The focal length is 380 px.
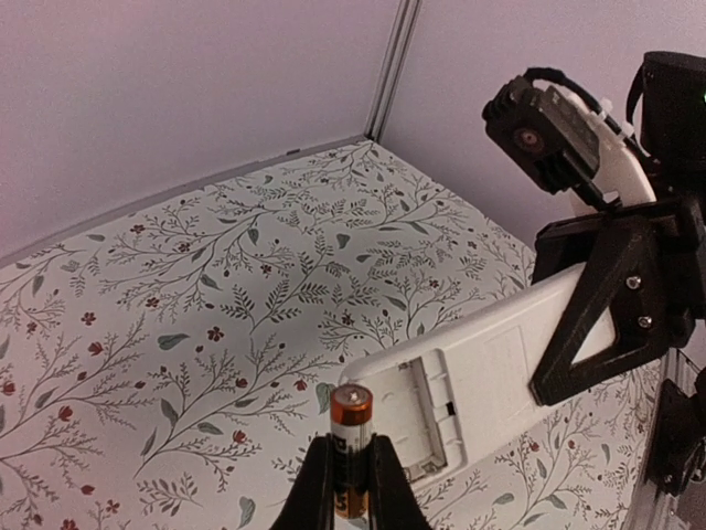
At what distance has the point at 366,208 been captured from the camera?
1.874 ft

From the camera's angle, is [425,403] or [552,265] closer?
[425,403]

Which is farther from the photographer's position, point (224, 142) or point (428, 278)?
point (224, 142)

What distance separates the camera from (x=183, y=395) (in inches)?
11.92

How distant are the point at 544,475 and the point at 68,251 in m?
0.602

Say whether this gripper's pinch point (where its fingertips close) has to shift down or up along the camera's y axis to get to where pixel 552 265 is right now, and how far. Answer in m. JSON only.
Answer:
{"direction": "up", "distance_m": 0.050}

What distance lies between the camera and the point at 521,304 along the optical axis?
12.9cm

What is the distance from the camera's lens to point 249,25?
44.6 centimetres

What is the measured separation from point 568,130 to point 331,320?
317 millimetres

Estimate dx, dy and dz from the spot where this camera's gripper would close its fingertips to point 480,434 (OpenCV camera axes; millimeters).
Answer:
(46, 10, 27)

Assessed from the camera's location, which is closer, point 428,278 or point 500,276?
point 428,278

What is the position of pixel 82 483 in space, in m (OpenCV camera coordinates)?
(-0.220, 0.184, 0.217)

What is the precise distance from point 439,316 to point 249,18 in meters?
0.472

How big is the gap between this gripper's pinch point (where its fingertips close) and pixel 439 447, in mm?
42

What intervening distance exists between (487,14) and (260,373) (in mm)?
660

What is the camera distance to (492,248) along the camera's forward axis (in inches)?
22.48

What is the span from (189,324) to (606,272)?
35.8cm

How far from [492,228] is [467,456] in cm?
55.4

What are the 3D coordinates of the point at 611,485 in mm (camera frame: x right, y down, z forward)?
(302, 260, 306)

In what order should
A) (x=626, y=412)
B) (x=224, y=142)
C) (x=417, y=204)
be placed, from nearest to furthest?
(x=626, y=412), (x=224, y=142), (x=417, y=204)

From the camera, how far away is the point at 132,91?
385 mm

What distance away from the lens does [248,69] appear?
494 millimetres

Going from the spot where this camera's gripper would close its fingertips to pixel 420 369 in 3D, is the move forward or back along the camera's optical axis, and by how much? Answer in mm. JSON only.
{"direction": "forward", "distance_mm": 24}

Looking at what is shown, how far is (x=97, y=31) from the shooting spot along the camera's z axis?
0.302m

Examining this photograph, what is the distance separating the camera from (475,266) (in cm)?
52.9

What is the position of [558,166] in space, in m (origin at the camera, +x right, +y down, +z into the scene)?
(0.092, -0.041, 0.146)

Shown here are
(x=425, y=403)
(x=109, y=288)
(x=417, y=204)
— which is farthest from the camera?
(x=417, y=204)
